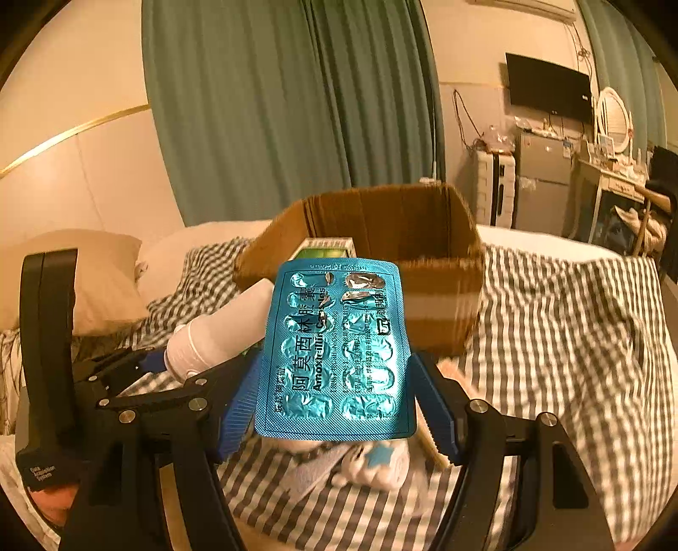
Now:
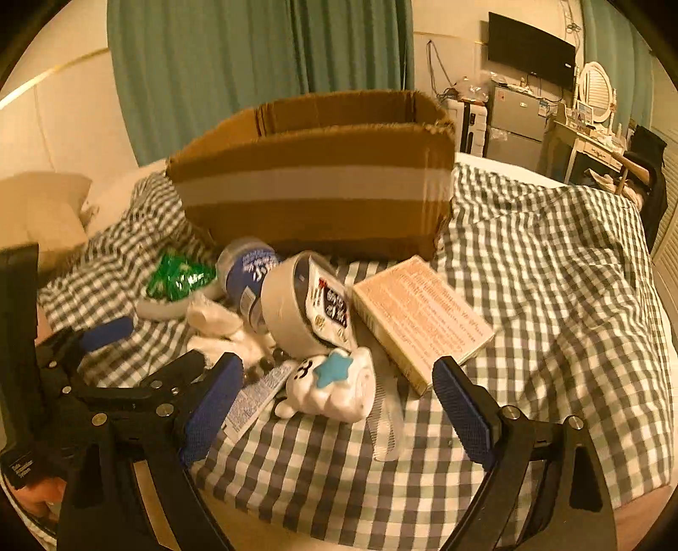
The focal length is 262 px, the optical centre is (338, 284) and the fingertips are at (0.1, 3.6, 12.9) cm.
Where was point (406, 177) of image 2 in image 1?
[441, 301]
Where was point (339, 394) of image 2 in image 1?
[383, 473]
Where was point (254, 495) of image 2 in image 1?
[310, 540]
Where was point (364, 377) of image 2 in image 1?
[401, 460]
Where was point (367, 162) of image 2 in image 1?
[410, 293]
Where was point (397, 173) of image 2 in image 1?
[434, 297]
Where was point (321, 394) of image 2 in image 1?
[370, 472]
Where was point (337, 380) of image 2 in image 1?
[382, 463]
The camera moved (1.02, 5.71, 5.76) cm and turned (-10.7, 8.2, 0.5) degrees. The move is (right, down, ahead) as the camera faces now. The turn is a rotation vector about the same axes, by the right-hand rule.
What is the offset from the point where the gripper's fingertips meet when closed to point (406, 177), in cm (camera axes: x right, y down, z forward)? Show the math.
Same point in image 1: (441, 301)
Lens distortion: too large to triangulate
Depth ≈ 19.3 cm
Right of the camera ≈ 5.4 cm
Down from the camera ≈ -8.6 cm
Offset = (right, down, depth) − fingertips = (5.4, -8.6, 19.3) − (0.1, 3.6, 12.9) = (5.3, -12.2, 6.4) cm
Between the fingers? no
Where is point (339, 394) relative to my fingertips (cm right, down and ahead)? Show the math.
Same point in image 1: (383, 473)
Lens distortion: too large to triangulate
Depth ≈ 14.7 cm
Right of the camera ≈ 0.0 cm
Down from the camera ≈ 6.6 cm
Offset = (right, down, depth) − fingertips = (0.0, 6.6, 14.7) − (0.1, 3.6, 12.9) = (-0.1, 3.0, 1.8) cm
Between the fingers? no
